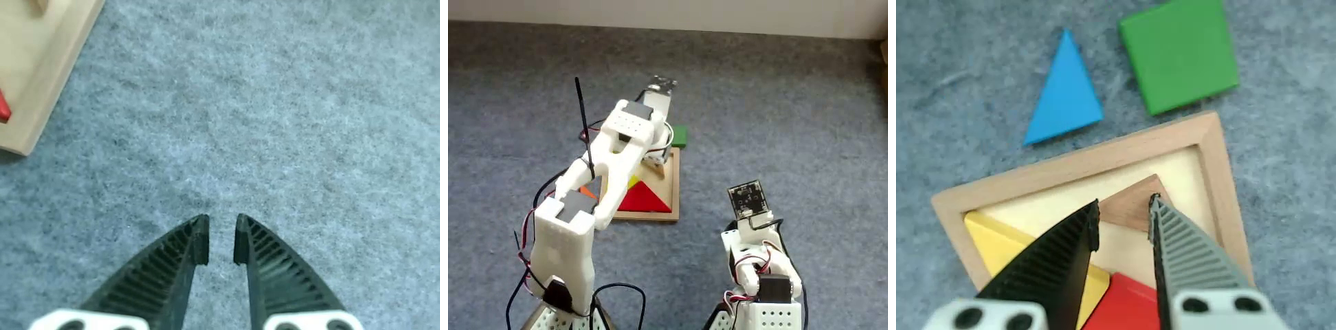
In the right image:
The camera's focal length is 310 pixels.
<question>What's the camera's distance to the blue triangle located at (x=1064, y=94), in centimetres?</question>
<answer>11.5 centimeters</answer>
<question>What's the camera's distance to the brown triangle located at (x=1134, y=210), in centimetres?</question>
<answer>13.2 centimeters</answer>
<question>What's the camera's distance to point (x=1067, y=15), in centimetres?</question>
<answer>11.5 centimeters</answer>
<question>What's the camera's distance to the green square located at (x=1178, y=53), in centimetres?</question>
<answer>10.9 centimeters</answer>
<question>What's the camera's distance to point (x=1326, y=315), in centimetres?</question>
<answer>15.4 centimeters</answer>
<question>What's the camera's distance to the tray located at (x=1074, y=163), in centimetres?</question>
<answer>12.3 centimeters</answer>
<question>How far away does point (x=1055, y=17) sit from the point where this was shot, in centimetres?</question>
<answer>11.5 centimeters</answer>
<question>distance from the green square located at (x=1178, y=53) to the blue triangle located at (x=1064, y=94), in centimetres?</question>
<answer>4.3 centimeters</answer>
